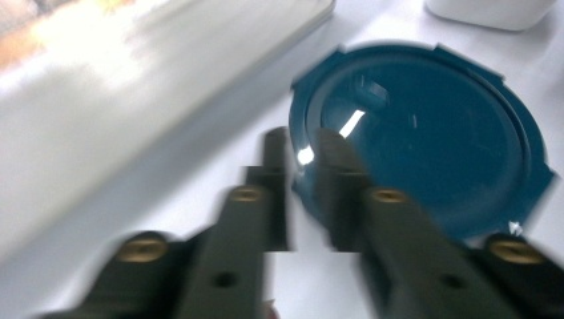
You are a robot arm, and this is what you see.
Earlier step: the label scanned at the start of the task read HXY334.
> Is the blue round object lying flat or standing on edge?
Lying flat.
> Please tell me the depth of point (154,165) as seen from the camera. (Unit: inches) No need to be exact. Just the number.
10
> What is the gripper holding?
The gripper doesn't appear to be holding anything.
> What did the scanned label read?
The scanned label read HXY334.
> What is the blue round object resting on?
The blue round object is on a white surface.
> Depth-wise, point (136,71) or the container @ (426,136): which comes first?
container @ (426,136)
